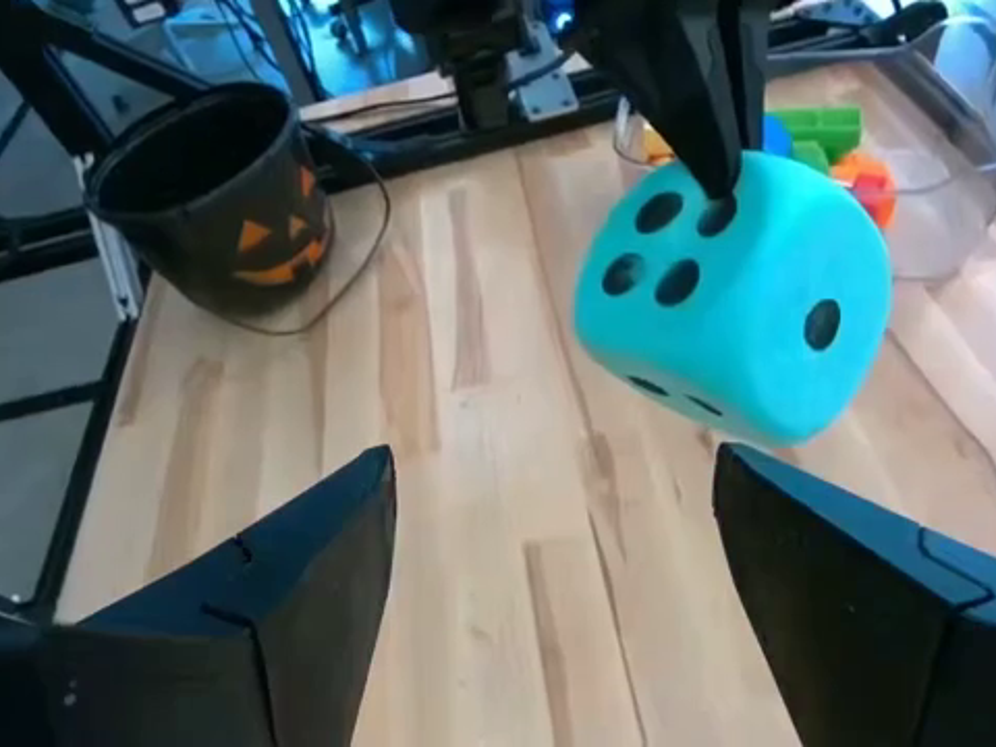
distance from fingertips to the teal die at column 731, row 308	12.1 cm
